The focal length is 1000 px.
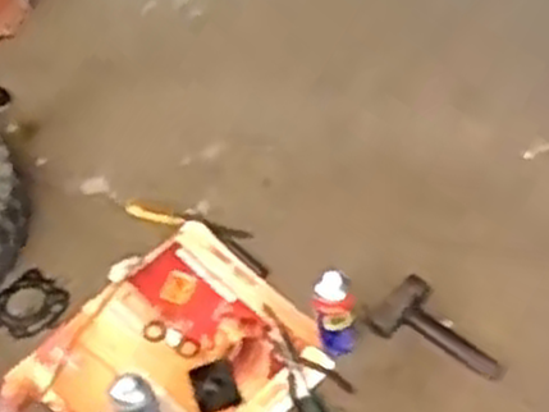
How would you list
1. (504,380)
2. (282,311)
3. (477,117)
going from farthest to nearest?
(477,117), (282,311), (504,380)

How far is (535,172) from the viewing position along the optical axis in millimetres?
1934

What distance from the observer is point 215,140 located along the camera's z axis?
2.054 meters

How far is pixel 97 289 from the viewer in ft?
6.077

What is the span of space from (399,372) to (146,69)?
858 millimetres

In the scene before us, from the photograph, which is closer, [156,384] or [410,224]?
[156,384]

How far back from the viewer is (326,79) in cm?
199.8

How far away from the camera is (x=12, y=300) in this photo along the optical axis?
181.8 cm

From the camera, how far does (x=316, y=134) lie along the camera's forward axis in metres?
2.016

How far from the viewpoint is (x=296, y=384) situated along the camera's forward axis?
1.644 m

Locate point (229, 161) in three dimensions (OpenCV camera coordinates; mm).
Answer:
(-91, -90, 2044)

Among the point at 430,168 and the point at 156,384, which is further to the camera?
the point at 430,168

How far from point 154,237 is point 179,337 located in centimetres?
24.8

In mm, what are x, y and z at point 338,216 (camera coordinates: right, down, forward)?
(131, 22, 2026)

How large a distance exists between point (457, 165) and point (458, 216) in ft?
0.337

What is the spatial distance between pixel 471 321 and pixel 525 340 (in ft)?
0.362

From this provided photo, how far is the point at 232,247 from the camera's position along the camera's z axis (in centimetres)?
190.0

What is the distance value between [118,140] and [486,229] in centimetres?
79.4

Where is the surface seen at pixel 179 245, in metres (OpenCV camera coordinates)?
(-0.175, 0.072, 1.869)

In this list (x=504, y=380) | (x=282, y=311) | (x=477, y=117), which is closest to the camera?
(x=504, y=380)

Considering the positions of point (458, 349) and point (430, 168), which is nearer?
point (458, 349)

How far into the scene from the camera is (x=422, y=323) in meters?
1.686

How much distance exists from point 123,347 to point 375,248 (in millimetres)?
557
